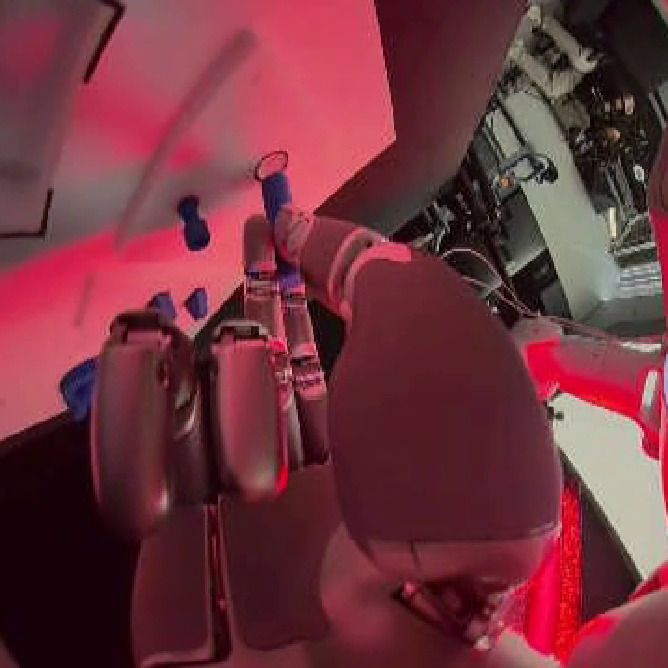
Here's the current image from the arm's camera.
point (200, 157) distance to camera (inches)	3.7
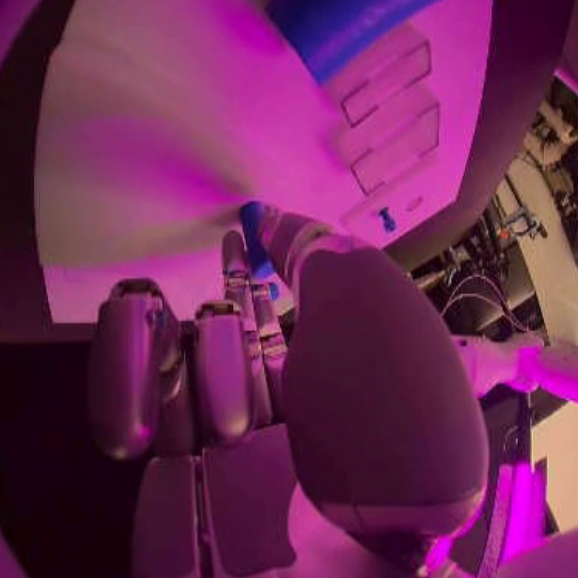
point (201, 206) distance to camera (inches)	5.1
